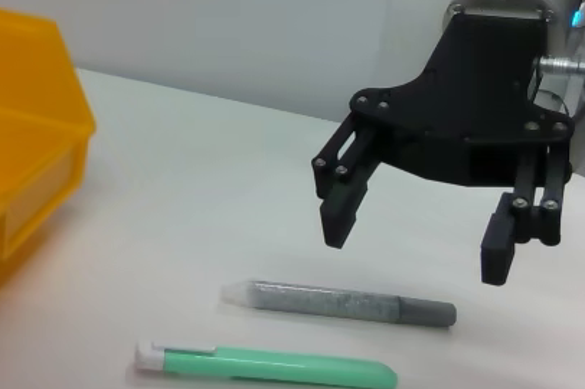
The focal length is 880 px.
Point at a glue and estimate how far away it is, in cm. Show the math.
Location: (340, 301)
Edges: (222, 291), (456, 315)
Apparent size = √((456 − 222)² + (315 − 291)²) = 235 px
True size ≈ 12.9 cm
Distance = focal length × true size ÷ apparent size = 880 × 12.9 ÷ 235 = 48.3 cm
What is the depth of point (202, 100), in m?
0.816
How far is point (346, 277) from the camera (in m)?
0.532
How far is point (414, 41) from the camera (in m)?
2.594
